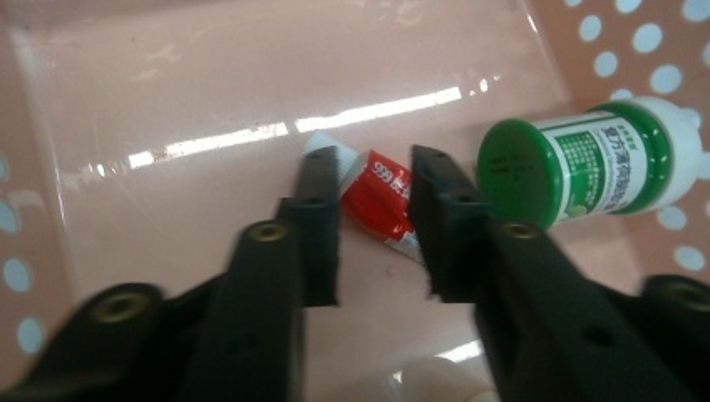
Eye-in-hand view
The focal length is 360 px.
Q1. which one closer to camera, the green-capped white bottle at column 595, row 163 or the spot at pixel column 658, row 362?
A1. spot at pixel column 658, row 362

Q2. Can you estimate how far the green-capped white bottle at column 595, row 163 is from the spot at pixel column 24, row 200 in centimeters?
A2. 16.3

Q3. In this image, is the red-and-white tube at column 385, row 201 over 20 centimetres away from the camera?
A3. no

